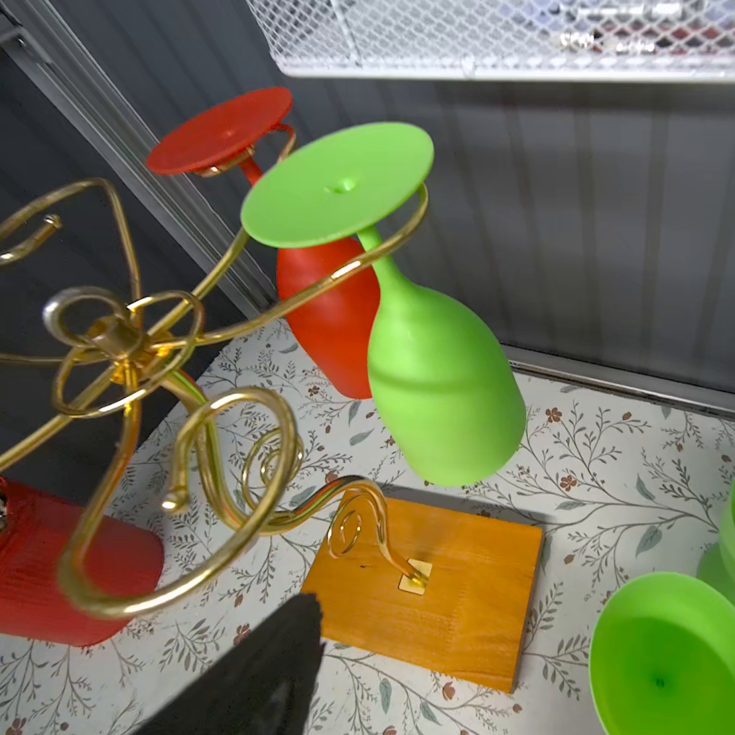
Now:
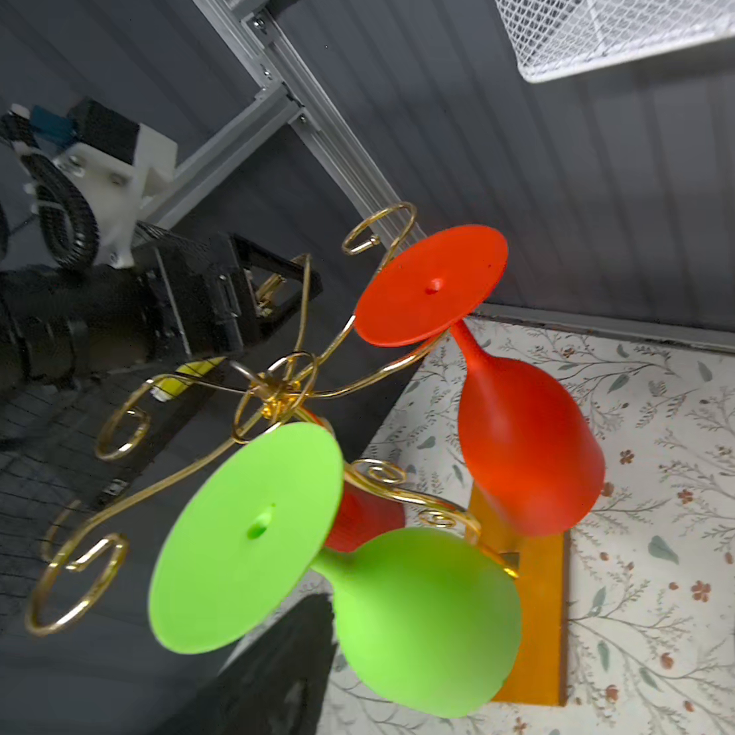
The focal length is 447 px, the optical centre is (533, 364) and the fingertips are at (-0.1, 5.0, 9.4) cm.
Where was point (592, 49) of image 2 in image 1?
[344, 55]
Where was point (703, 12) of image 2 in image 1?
[449, 48]
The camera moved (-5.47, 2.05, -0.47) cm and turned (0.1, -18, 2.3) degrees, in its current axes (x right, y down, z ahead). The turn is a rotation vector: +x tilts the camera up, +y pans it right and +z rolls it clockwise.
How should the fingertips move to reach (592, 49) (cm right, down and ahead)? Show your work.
Match in image 1: (344, 55)
Lens distortion: small
Without the rotation = (344, 55) rotated by (-0.1, 18, -2.3) degrees = (484, 85)
Shift in x = 484 − 592 = -108 px
Pixels from centre = 484 − 533 = -49 px
Depth = (focal length × move right − pixels from centre × move ahead) ÷ shift = (447 × (-5.47) − (-49) × (-0.47)) ÷ (-108) = (-2445.09 − 23.03) ÷ (-108) = -2468.12 ÷ (-108) = 22.9 cm
Right of the camera ≈ 3.0 cm
Down from the camera ≈ -15.1 cm
Offset = (right, down, depth) − fingertips = (3.0, -15.1, 22.9) − (-0.1, 5.0, 9.4) = (3.1, -20.1, 13.5) cm
Between the fingers? no
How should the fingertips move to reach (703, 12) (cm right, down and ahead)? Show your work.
Match in image 1: (449, 48)
Lens distortion: small
Without the rotation = (449, 48) rotated by (-0.1, 18, -2.3) degrees = (578, 54)
Shift in x = 578 − 703 = -125 px
Pixels from centre = 578 − 533 = 45 px
Depth = (focal length × move right − pixels from centre × move ahead) ÷ shift = (447 × (-5.47) − 45 × (-0.47)) ÷ (-125) = (-2445.09 − (-21.15)) ÷ (-125) = -2423.94 ÷ (-125) = 19.4 cm
Right of the camera ≈ 7.4 cm
Down from the camera ≈ -14.3 cm
Offset = (right, down, depth) − fingertips = (7.4, -14.3, 19.4) − (-0.1, 5.0, 9.4) = (7.5, -19.3, 10.0) cm
Between the fingers? no
